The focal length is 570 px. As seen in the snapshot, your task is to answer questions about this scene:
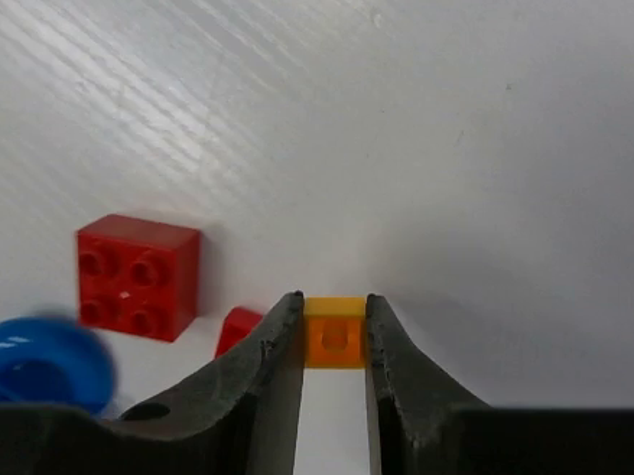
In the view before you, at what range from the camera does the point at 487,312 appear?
170mm

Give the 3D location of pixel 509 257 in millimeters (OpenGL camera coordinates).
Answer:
(57, -6, -164)

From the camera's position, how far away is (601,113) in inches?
5.74

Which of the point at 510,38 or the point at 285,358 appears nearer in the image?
the point at 285,358

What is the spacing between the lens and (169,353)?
0.200 metres

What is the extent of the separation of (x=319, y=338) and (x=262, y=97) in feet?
0.258

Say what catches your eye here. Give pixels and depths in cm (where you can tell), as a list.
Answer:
- small orange lego [334, 331]
- red brick [139, 276]: 17.2 cm

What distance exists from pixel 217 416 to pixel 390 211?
4.14 inches

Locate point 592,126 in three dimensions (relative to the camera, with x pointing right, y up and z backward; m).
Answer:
(0.074, 0.030, -0.147)

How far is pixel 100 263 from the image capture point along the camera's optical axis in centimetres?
17.1

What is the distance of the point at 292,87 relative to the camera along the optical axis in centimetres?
16.2

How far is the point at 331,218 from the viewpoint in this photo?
0.564 feet

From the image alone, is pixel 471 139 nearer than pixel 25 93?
Yes

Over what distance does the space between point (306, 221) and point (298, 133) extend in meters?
0.027

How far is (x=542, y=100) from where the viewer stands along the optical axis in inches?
5.84

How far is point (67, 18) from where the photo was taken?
0.170m

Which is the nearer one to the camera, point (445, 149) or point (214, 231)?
point (445, 149)

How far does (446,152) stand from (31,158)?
5.20 inches
